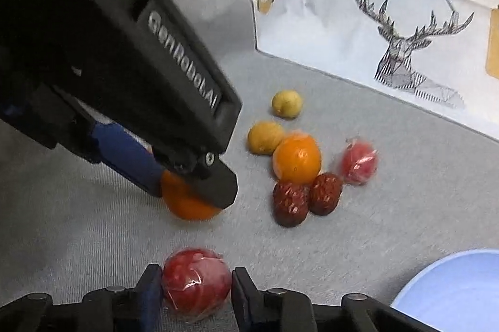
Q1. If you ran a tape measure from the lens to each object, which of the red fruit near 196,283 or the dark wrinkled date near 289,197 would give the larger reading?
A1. The dark wrinkled date.

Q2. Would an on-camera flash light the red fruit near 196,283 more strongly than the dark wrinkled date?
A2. Yes.

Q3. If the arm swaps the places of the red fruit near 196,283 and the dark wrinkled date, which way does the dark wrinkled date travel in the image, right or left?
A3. Left.

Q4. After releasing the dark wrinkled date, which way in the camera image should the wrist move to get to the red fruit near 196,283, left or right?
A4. Left.

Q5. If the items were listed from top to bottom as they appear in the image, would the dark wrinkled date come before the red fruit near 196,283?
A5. Yes.

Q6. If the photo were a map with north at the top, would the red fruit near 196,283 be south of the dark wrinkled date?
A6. Yes.

